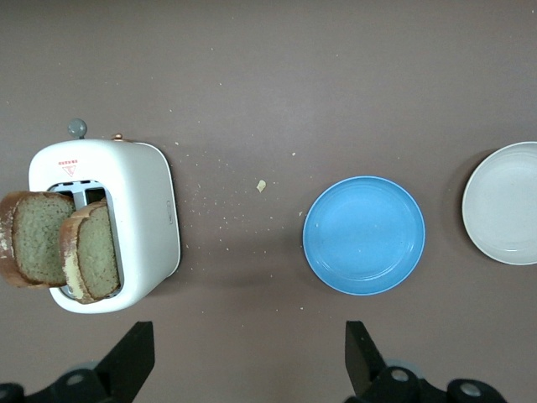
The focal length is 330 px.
In the camera's view, should the gripper head left or right to get from the bread at (32, 216) to the toaster at (123, 171)?
right
If a tool sweeps the toaster at (123, 171) rightward in the camera image, does the toaster at (123, 171) get closer to the bread at (32, 216)?
no
